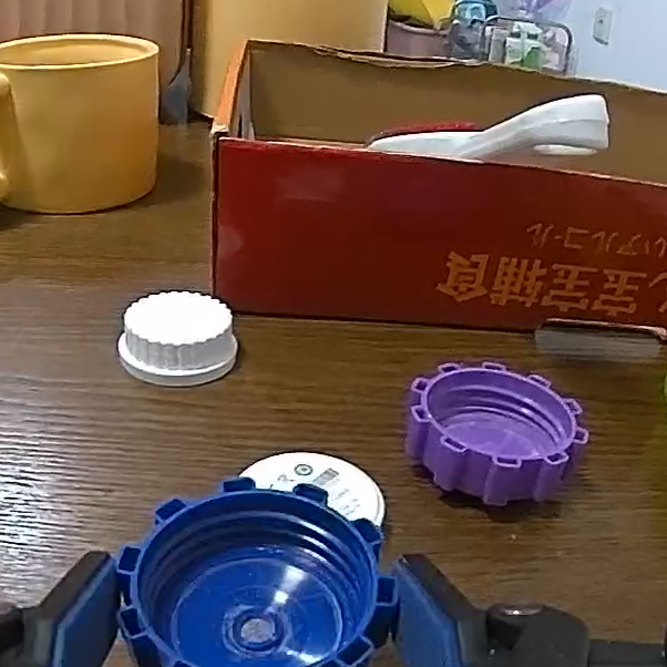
Looking at the picture, what's the actual width of the purple cap near <516, 449>? No need to be exact. Don't use digits. Answer: fifty-two millimetres
How far back from the lens is the blue cap near <258, 598>? No need to be exact. Don't use digits. Answer: one hundred fifty-nine millimetres
distance from camera to the purple cap near <516, 449>? No need to be exact. Don't use digits. Answer: two hundred thirty-seven millimetres
